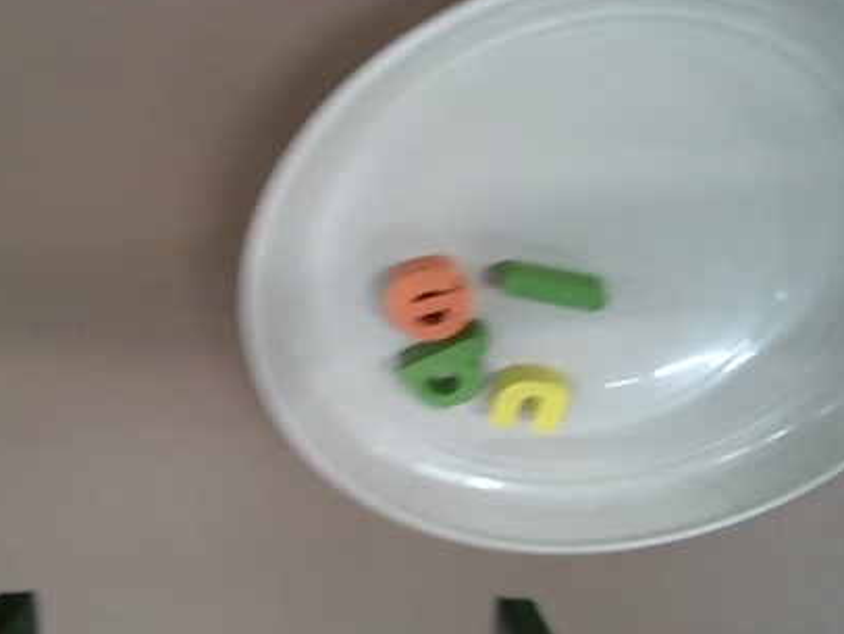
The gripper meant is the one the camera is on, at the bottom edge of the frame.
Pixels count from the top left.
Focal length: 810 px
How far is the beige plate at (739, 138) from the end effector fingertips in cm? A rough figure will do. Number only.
17
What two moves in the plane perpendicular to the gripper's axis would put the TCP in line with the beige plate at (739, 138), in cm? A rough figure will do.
right by 12; up by 10
